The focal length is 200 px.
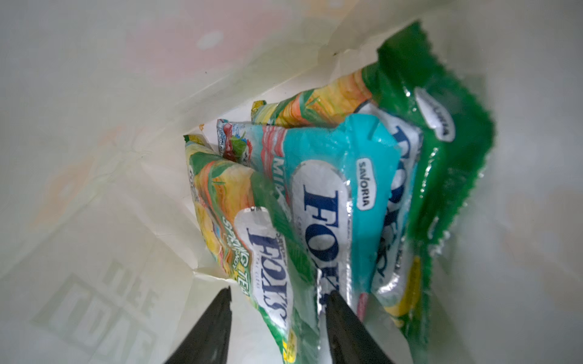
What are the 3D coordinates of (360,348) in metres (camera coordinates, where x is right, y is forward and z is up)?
(0.024, 0.059, -0.045)

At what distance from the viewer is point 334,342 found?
7.8cm

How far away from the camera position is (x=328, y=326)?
8.4 centimetres

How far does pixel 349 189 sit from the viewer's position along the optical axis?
0.08 meters

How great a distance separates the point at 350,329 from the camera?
0.07 m

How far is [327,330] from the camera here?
0.276 ft

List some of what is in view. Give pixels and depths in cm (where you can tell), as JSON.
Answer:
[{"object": "dark green packet", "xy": [448, 150]}, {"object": "teal packet", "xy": [340, 188], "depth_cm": 8.5}, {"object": "green Spring Tea packet", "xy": [261, 246]}]

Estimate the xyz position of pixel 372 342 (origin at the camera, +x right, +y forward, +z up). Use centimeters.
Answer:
(2.8, 6.1, -4.5)

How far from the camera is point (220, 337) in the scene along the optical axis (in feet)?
0.25

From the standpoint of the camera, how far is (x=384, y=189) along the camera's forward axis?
8.5cm

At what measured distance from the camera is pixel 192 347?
62 mm
